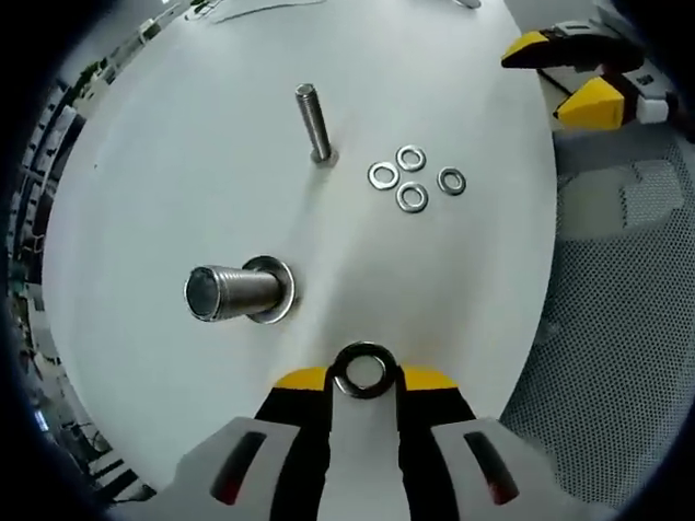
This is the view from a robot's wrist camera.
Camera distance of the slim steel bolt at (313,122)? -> 0.098 m
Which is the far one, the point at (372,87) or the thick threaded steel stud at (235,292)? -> the point at (372,87)
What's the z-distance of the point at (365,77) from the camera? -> 0.146 m
